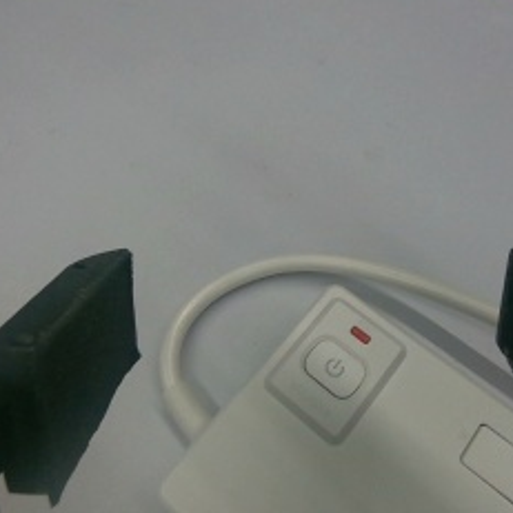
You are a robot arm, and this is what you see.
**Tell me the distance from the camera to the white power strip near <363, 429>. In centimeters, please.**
14.0

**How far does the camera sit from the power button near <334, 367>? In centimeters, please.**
14.7

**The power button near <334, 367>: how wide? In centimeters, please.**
1.2

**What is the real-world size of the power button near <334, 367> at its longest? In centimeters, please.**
1.8

